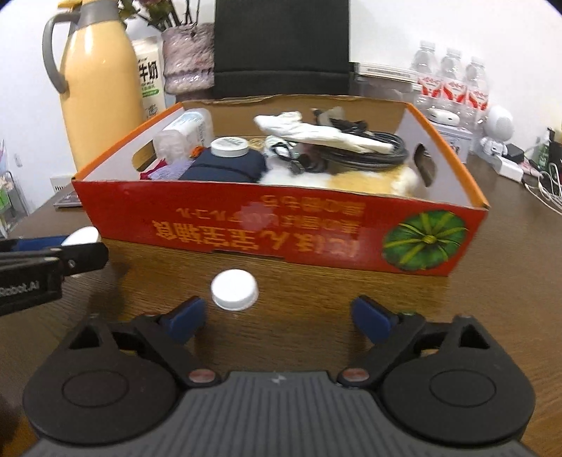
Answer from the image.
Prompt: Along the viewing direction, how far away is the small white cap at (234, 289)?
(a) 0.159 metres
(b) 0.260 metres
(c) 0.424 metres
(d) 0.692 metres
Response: (a)

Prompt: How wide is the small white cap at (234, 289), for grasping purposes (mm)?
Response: 31 millimetres

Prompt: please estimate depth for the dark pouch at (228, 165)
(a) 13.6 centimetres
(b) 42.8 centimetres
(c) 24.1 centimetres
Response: (c)

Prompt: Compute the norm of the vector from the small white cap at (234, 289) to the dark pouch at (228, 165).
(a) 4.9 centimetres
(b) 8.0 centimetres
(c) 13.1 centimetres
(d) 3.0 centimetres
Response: (c)

